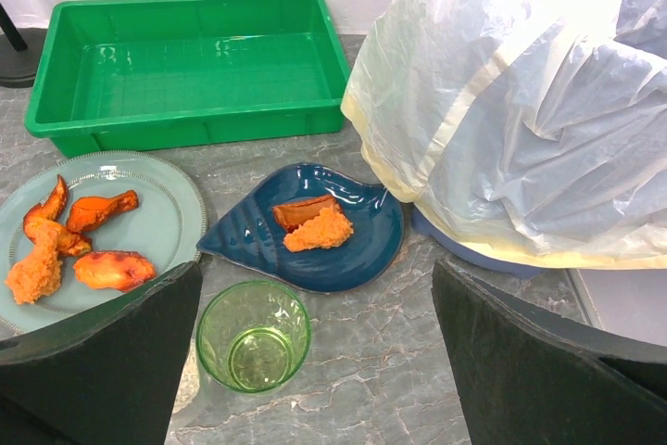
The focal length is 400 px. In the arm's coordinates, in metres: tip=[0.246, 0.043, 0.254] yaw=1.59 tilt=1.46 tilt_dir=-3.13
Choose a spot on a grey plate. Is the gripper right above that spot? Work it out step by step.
Grey plate: pixel (157, 231)
Spot straight below the gripper: (301, 392)
Offset right in the picture ≈ -0.155 m
Offset up in the picture ≈ 0.157 m
Picture right, in the arm's axes = (cos(yaw), sin(yaw)) = (cos(1.59), sin(1.59)) = (-0.019, 1.000)
Picture up, in the arm's axes = (-sin(yaw), cos(yaw)) = (-1.000, -0.019)
Move = offset right × picture right + offset up × picture up = -0.155 × (-0.019, 1.000) + 0.157 × (-1.000, -0.019) = (-0.154, -0.158) m
New position = tip + move = (0.246, 0.043) + (-0.154, -0.158) = (0.092, -0.115) m
Distance to move = √((-0.154)² + (-0.158)²) = 0.221 m
Lined up (within 0.02 m)? 0.221 ≥ 0.02, so no
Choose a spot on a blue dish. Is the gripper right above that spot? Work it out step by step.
Blue dish: pixel (245, 236)
Spot straight below the gripper: (301, 392)
Offset right in the picture ≈ -0.060 m
Offset up in the picture ≈ 0.149 m
Picture right, in the arm's axes = (cos(yaw), sin(yaw)) = (cos(1.59), sin(1.59)) = (-0.019, 1.000)
Picture up, in the arm's axes = (-sin(yaw), cos(yaw)) = (-1.000, -0.019)
Move = offset right × picture right + offset up × picture up = -0.060 × (-0.019, 1.000) + 0.149 × (-1.000, -0.019) = (-0.148, -0.063) m
New position = tip + move = (0.246, 0.043) + (-0.148, -0.063) = (0.098, -0.020) m
Distance to move = √((-0.148)² + (-0.063)²) = 0.161 m
Lined up (within 0.02 m)? 0.161 ≥ 0.02, so no
